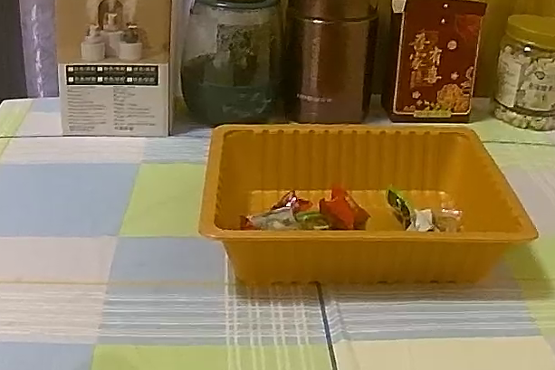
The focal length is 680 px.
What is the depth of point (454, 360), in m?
0.502
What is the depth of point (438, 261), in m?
0.554
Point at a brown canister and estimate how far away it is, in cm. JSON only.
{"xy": [330, 38], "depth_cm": 76.9}
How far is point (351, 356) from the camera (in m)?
0.500
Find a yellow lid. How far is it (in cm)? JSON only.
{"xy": [537, 30], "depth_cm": 81.8}
